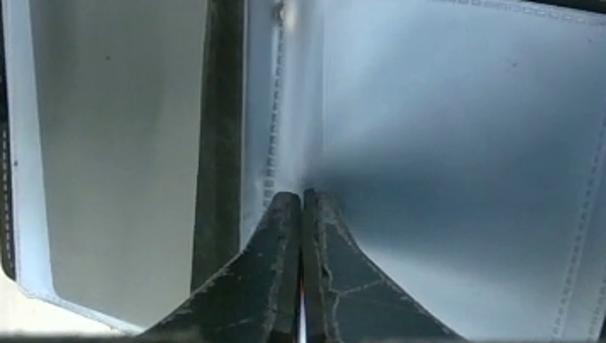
Checking the spot at pixel (382,255) against the spot at pixel (53,306), the farther from the camera turns out to be the spot at pixel (53,306).
A string stretched from the spot at pixel (87,218) to the spot at pixel (367,272) would measure 4.1 in.
The scene depth at the spot at pixel (510,116) is 5.1 in.
The spot at pixel (87,218) lies at roughly 7.2 in from the camera.
As the crow flies, the spot at pixel (521,326) to the spot at pixel (272,51) is 2.8 in.
